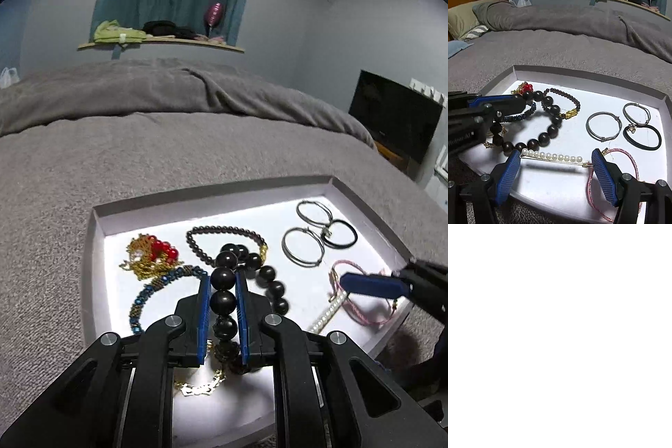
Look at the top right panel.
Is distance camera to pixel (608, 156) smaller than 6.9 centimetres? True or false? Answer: false
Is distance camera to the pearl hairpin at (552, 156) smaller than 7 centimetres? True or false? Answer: false
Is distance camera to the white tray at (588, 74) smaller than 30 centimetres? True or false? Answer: true
